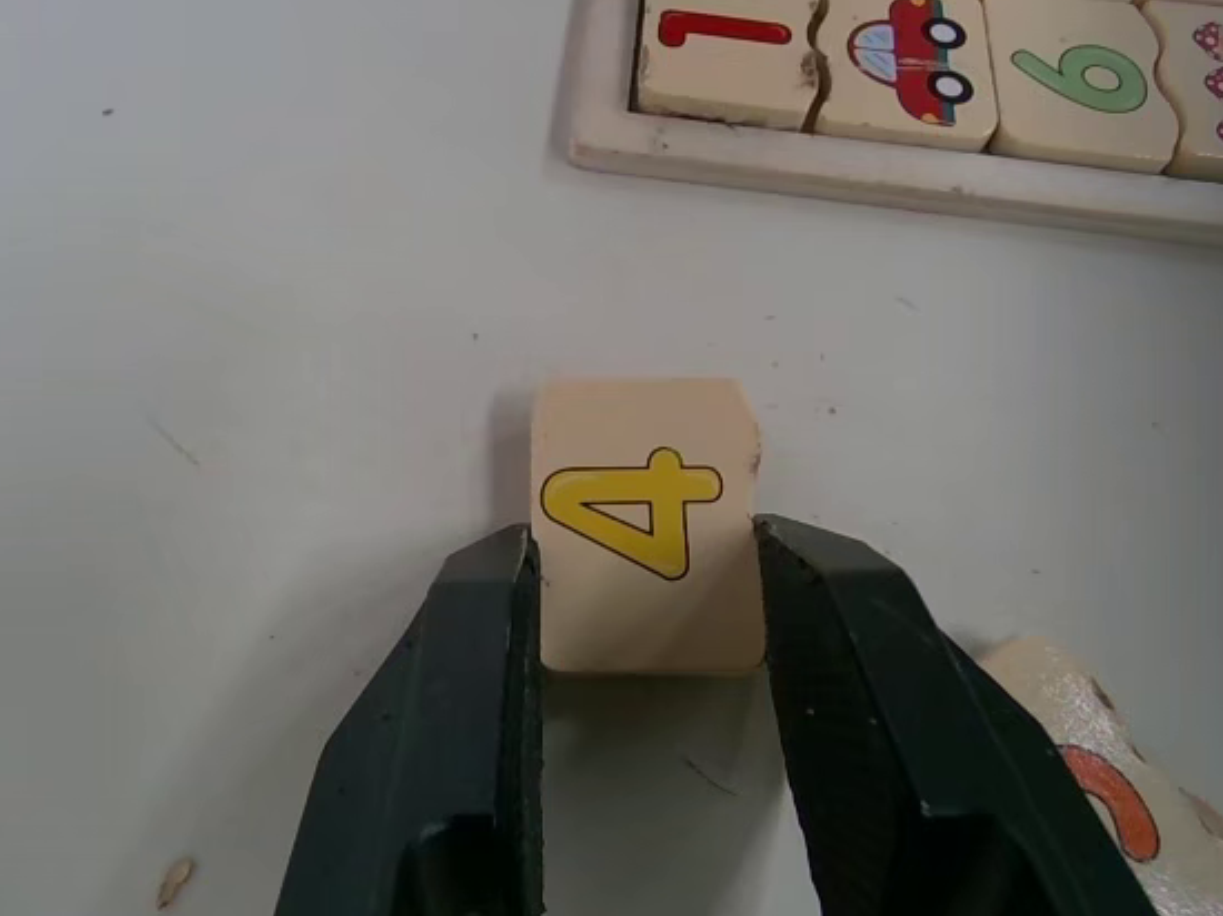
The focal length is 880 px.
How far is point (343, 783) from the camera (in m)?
0.064
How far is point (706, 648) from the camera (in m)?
0.095
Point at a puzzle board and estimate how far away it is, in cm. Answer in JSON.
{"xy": [1037, 74], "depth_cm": 13.5}
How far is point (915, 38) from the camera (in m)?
0.137
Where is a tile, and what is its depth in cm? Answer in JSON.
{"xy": [1081, 101], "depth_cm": 13.3}
